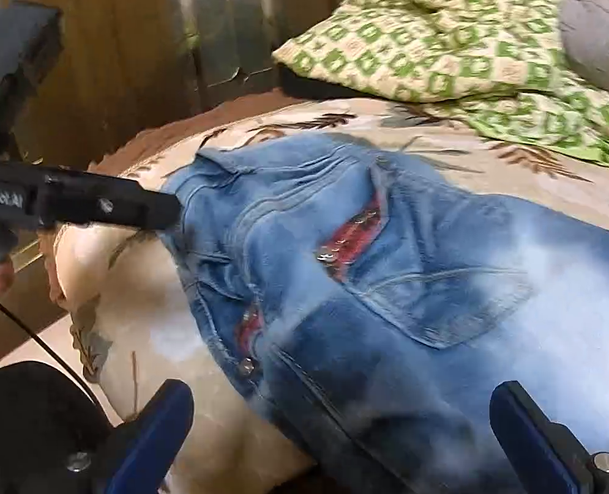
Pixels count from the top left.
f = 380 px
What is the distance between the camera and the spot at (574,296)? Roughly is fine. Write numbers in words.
Seventeen centimetres

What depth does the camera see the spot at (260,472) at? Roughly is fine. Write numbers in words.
Sixteen centimetres

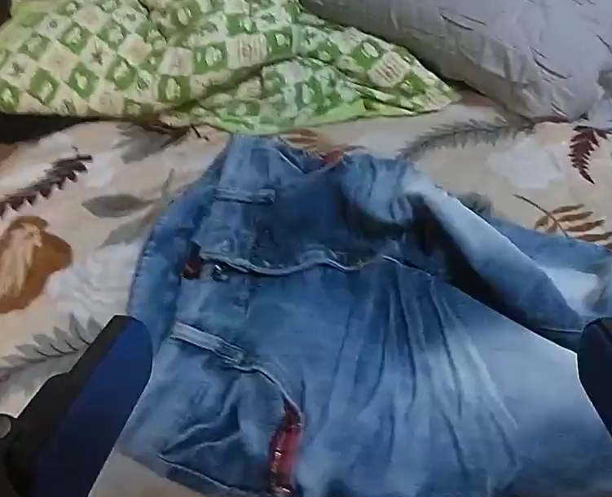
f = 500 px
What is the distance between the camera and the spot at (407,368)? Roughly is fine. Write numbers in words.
Thirty-four centimetres

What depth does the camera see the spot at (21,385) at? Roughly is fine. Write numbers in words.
Thirty-four centimetres

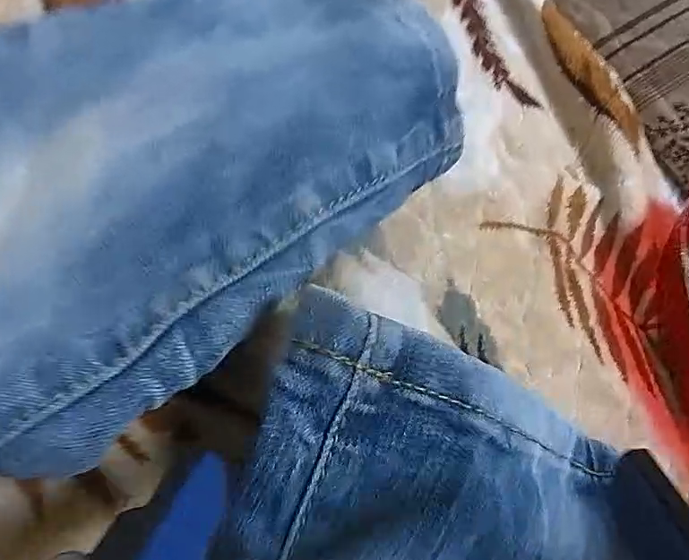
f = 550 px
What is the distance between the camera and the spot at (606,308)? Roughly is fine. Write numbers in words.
Twenty-seven centimetres

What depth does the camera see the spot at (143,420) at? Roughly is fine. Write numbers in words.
Sixteen centimetres

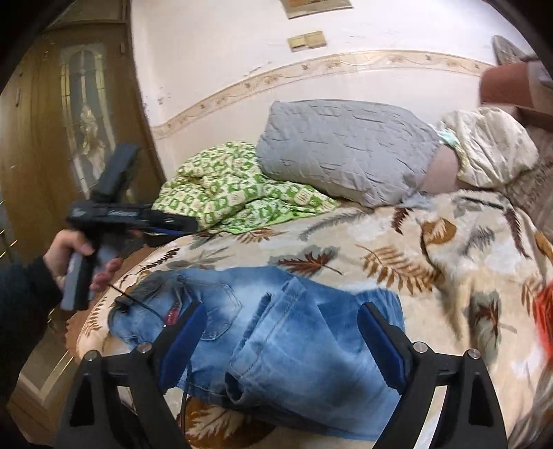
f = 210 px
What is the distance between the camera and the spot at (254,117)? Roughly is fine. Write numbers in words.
Ninety-two centimetres

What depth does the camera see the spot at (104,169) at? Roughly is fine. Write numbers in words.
Seventeen centimetres

